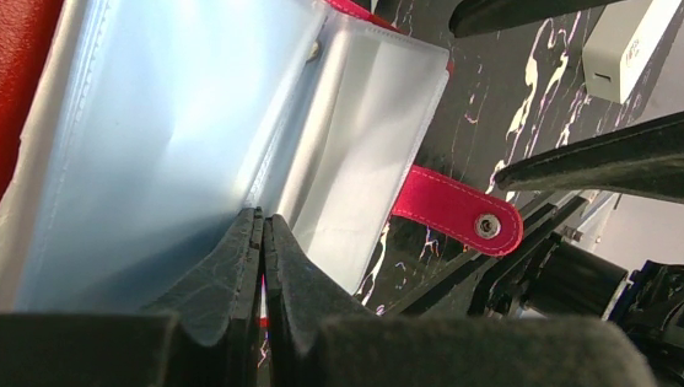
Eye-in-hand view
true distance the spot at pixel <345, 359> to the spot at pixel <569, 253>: 17.9 inches
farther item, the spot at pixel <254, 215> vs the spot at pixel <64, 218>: the spot at pixel <254, 215>
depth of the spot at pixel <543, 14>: 6.5 inches
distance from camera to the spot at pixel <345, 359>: 1.3 inches
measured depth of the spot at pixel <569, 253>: 17.7 inches
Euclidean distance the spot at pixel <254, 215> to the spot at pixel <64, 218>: 2.1 inches
